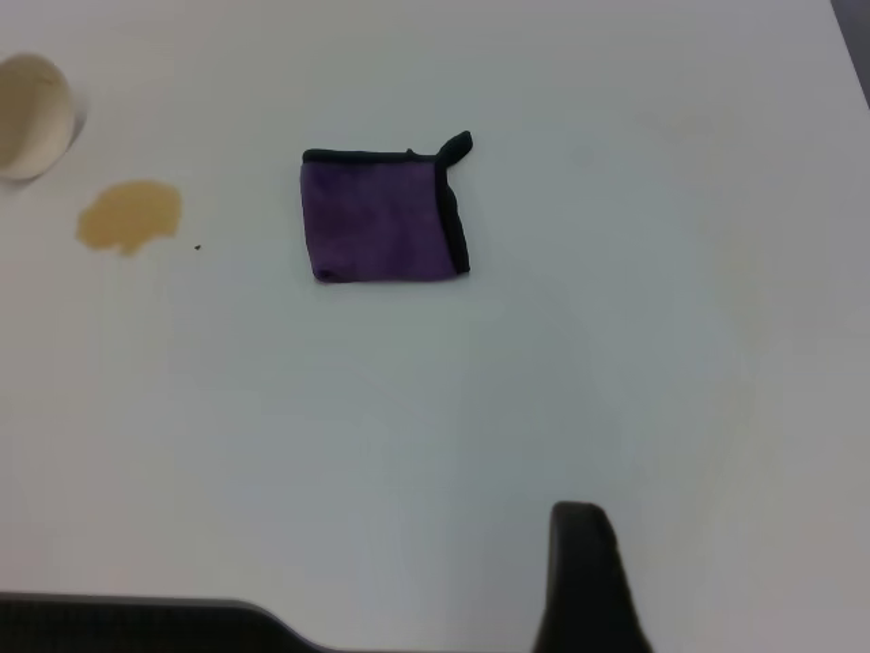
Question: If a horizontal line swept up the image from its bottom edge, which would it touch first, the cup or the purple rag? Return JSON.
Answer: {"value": "the purple rag"}

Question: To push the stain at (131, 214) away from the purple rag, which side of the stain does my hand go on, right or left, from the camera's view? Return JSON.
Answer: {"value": "right"}

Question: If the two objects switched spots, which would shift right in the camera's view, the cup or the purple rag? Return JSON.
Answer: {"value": "the cup"}

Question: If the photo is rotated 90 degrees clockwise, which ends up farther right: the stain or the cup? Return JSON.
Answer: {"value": "the cup"}

